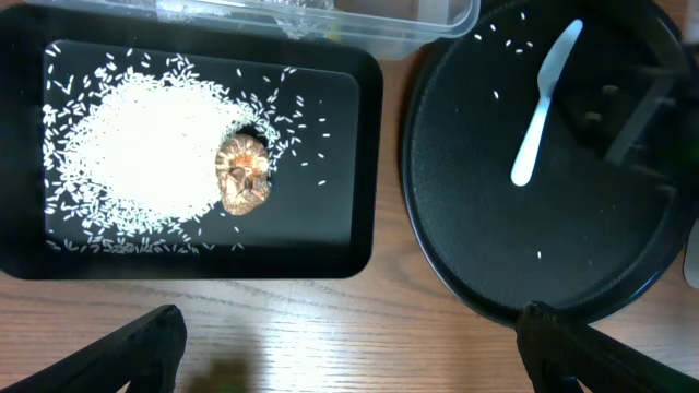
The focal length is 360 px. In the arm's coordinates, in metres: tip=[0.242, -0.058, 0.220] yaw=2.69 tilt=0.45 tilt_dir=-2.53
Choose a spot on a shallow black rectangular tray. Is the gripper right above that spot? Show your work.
Shallow black rectangular tray: at (307, 233)
Spot straight below the gripper: (292, 216)
Offset right in the image ~ 0.013 m
Offset up in the image ~ -0.016 m
Image right, in the arm's axes = (cos(yaw), sin(yaw)) = (cos(2.69), sin(2.69)) = (-0.900, 0.436)
Image up, in the arm's axes = (-sin(yaw), cos(yaw)) = (-0.436, -0.900)
Move = offset right * image right + offset up * image up = 0.013 * (-0.900, 0.436) + (-0.016) * (-0.436, -0.900) = (-0.005, 0.020) m
New position = tip + move = (0.242, -0.058) + (-0.005, 0.020) = (0.237, -0.038) m
Distance to move = sqrt((-0.005)**2 + 0.020**2) = 0.021 m
Lined up (within 0.02 m)? 0.021 >= 0.02, so no
